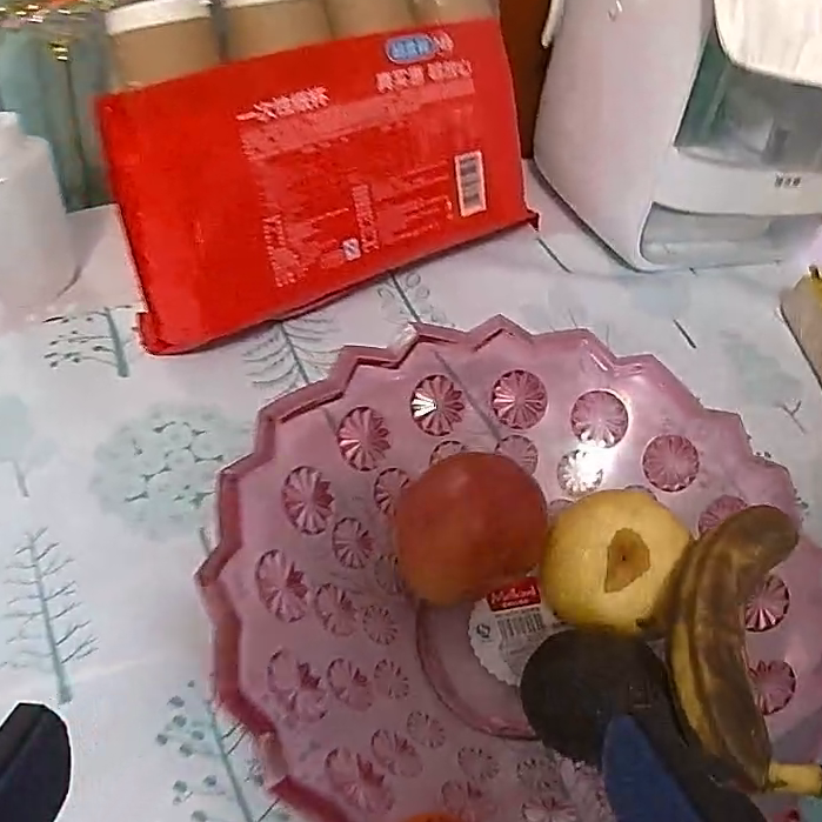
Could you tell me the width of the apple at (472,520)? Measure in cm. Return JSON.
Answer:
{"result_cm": 6.7}
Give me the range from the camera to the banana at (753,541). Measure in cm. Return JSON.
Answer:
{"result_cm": 25.9}
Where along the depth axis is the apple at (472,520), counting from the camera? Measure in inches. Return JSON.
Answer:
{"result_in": 11.2}
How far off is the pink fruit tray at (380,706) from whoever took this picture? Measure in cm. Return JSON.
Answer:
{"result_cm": 28.7}
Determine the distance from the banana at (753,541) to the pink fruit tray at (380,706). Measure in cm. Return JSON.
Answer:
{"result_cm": 16.9}
